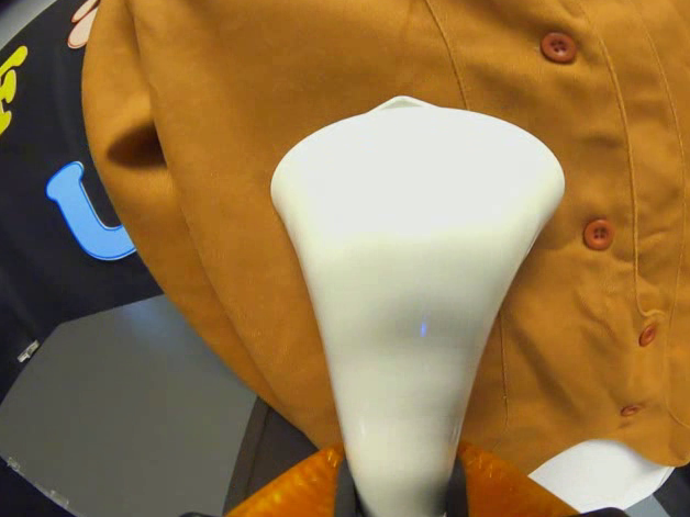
**Question:** What depth does the camera see the surface at (146, 481) at in centimeters? Write numbers in words.
**Answer:** Fifteen centimetres.

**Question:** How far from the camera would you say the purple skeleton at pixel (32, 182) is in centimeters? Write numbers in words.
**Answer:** Not in this picture.

**Question:** Distance of the surface at (478, 184) relative to the surface at (299, 323) in centimeters? Write numbers in words.
**Answer:** Eleven centimetres.

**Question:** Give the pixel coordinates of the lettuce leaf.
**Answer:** No lettuce leaf in this image.

**Question:** Where in the image can you see the brown-orange button shirt?
**Answer:** (309, 44)

